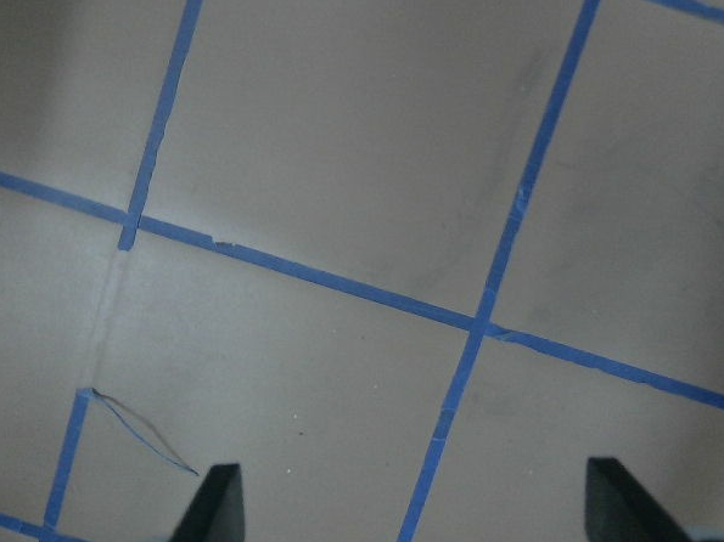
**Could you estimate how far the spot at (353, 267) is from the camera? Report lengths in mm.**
381 mm

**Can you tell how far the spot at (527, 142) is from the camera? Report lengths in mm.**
367 mm

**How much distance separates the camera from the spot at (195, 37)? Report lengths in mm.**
365 mm

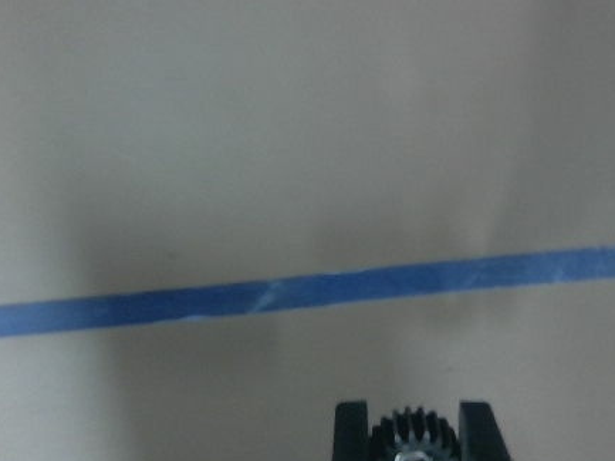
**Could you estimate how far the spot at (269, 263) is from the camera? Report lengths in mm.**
198 mm

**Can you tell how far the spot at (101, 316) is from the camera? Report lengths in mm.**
206 mm

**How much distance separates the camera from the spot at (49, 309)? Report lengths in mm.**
206 mm

